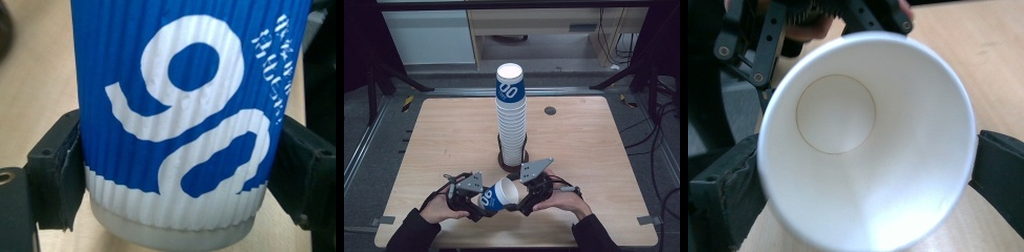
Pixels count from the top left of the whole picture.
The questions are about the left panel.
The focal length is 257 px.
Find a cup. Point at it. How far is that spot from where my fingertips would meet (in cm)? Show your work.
Where the fingertips would meet: pixel (167, 127), depth: about 11.4 cm
Cup: pixel (190, 87), depth: about 5.5 cm
Ahead = object depth - fingertip depth = 5.5 - 11.4 = -5.9 cm
Right of the fingertips: about 0.0 cm
Down from the fingertips: about -1.2 cm
Distance = sqrt(ahead^2 + right^2 + down^2) = sqrt((-5.9)^2 + 0.0^2 + (-1.2)^2) = 6.0 cm
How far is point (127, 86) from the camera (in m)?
0.057
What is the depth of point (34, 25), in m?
0.206
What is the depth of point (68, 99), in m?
0.179
